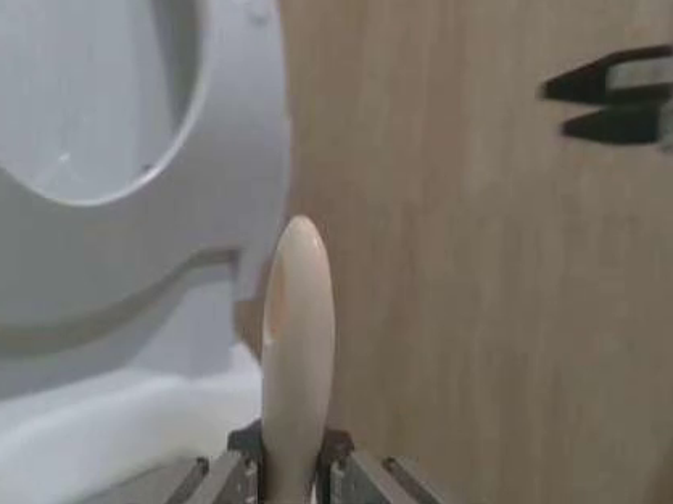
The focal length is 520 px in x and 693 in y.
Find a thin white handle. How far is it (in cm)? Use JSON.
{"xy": [293, 358], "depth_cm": 17.0}
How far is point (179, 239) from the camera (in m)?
0.405
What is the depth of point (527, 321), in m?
0.645
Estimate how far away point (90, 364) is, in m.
0.391
